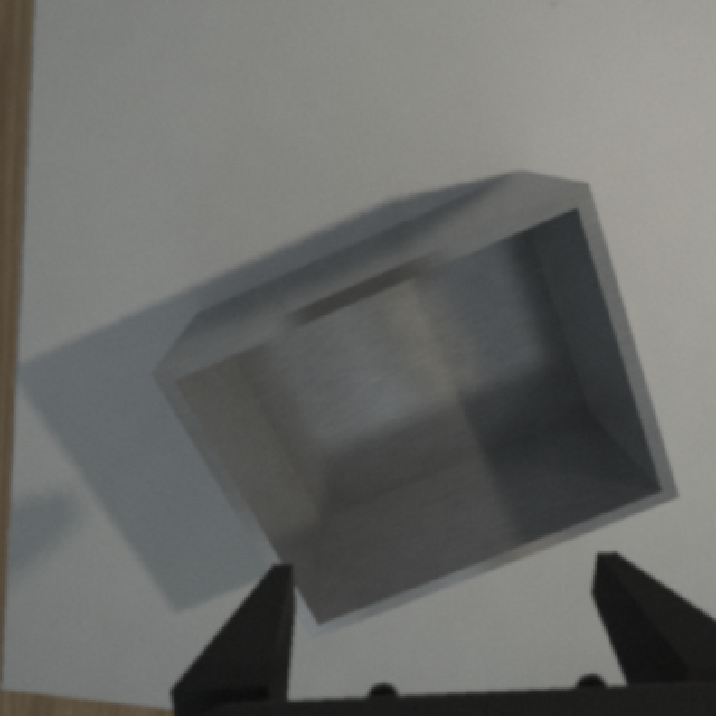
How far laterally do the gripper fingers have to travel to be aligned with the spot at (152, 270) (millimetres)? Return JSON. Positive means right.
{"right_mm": -120}

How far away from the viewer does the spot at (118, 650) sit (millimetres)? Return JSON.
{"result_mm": 394}

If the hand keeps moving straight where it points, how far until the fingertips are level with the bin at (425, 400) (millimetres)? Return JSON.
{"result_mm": 191}

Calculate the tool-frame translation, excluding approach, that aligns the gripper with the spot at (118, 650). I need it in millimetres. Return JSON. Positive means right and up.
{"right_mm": -170, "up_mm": -200}

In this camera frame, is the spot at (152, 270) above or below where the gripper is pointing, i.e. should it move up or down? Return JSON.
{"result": "up"}

